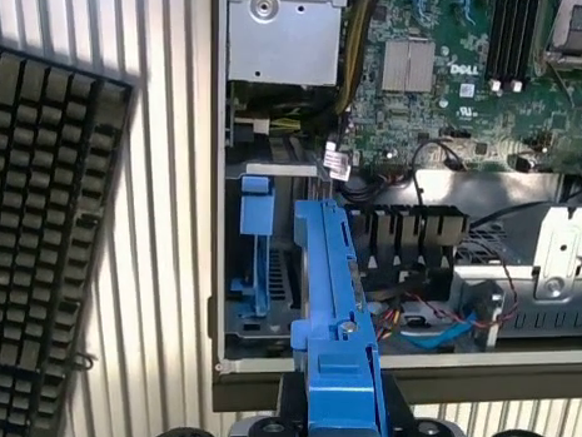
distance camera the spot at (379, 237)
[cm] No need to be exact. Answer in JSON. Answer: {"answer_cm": 40}
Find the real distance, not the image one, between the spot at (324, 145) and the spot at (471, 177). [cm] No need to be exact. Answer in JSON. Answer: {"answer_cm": 18}
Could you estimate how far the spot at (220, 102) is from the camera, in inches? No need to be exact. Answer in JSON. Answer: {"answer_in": 11}
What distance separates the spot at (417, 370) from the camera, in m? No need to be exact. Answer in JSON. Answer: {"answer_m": 0.37}
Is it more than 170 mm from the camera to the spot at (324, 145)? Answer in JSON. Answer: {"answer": true}
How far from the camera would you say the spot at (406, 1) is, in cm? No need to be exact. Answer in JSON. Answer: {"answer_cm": 42}
